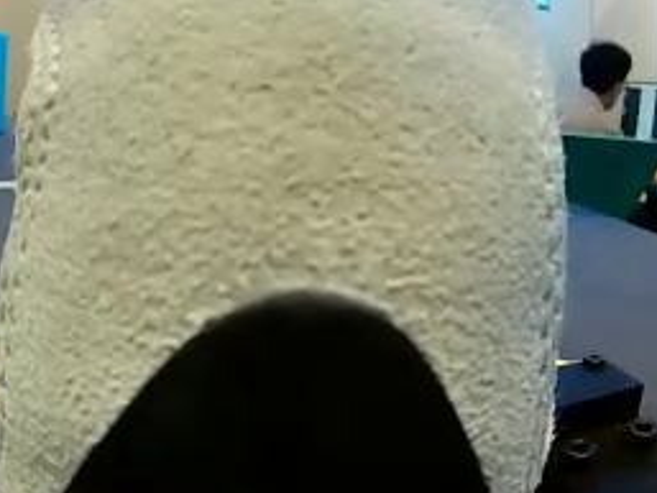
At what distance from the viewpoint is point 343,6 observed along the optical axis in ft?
0.204

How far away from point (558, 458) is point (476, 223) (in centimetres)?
4.8

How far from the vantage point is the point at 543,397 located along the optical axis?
0.073 m

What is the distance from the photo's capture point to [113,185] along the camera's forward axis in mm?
60

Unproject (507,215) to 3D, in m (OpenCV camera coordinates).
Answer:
(0.023, -0.003, 0.067)

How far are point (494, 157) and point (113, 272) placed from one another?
0.161 ft

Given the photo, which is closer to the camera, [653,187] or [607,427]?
[607,427]

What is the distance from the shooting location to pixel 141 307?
6.0 centimetres

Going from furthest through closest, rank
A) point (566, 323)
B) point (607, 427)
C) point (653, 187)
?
point (653, 187) > point (566, 323) > point (607, 427)

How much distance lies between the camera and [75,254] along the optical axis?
6.1 cm

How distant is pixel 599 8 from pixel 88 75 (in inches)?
109.68

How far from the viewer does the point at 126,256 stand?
0.060 meters

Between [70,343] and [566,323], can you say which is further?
[566,323]

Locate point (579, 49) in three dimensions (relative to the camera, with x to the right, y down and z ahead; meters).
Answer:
(1.197, -0.840, 2.210)

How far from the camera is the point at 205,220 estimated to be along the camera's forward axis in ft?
0.196

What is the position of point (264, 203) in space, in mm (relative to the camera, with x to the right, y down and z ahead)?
(-7, -5, 60)

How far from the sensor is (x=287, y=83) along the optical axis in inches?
2.39

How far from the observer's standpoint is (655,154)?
920 mm

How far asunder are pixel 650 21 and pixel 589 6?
0.618 metres

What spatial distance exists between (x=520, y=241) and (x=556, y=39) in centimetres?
245.8

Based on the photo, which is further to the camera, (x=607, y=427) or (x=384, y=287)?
(x=607, y=427)

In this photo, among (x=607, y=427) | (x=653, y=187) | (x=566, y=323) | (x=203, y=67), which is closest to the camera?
(x=203, y=67)
